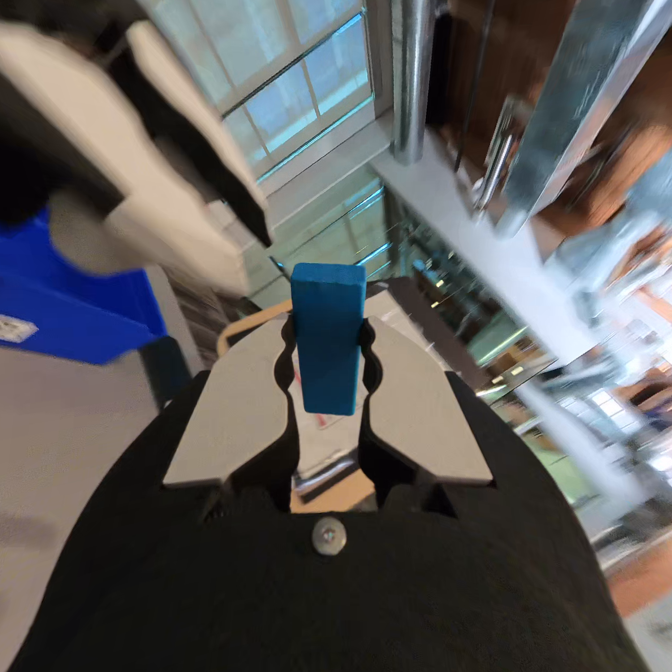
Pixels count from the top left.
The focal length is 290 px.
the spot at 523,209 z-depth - 2.322 m
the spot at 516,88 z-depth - 2.495 m
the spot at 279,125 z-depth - 2.929 m
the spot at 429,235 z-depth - 3.796 m
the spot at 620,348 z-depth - 2.184 m
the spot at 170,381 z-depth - 0.529 m
